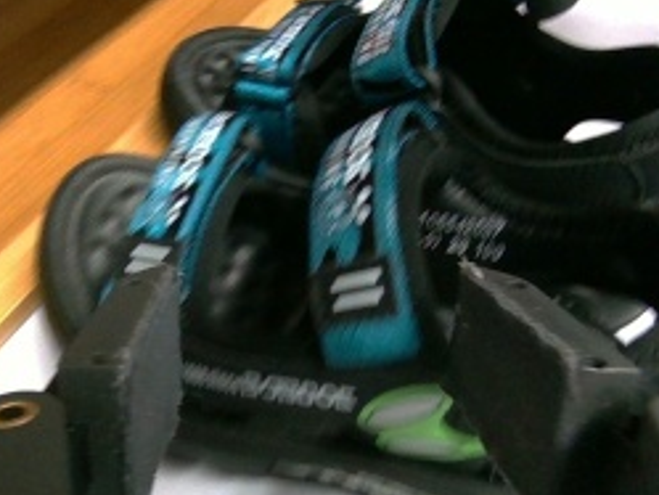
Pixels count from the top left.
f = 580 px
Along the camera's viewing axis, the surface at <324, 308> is 12 centimetres out.
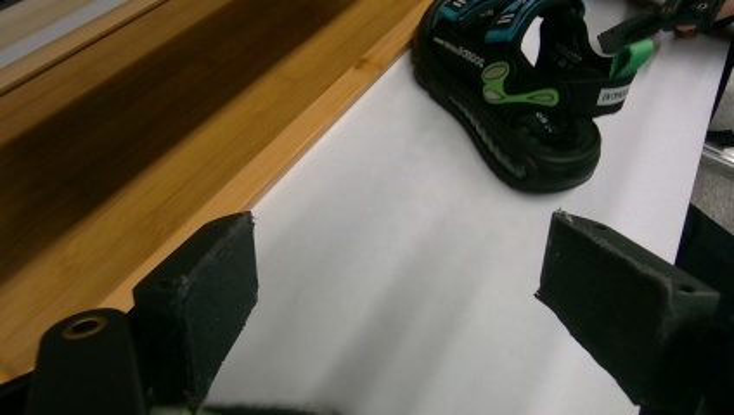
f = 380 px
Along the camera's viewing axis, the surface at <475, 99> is 26 centimetres out.
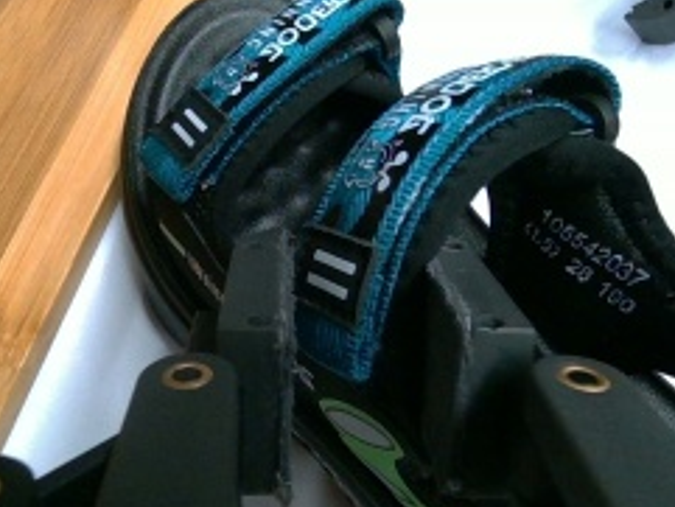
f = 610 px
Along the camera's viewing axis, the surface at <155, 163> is 13 centimetres out.
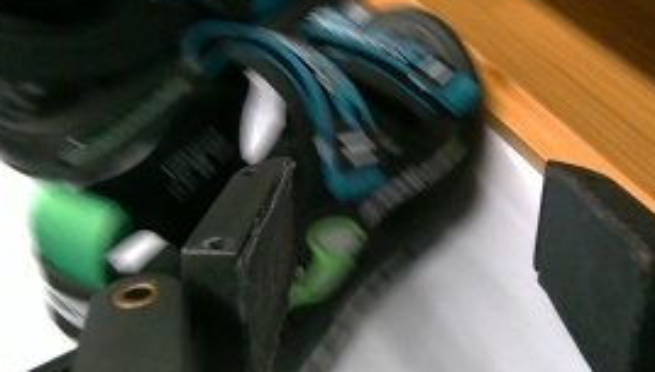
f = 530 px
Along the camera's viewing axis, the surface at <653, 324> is 7 centimetres out.
